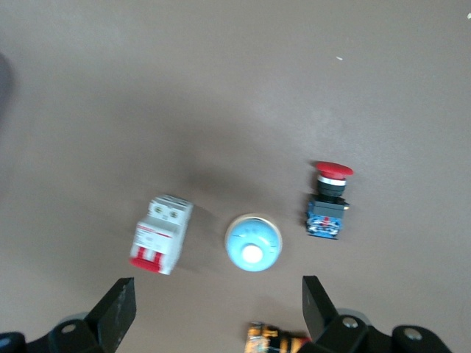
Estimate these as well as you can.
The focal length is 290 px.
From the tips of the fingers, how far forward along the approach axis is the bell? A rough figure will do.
13 cm
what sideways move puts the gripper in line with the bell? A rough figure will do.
right: 3 cm
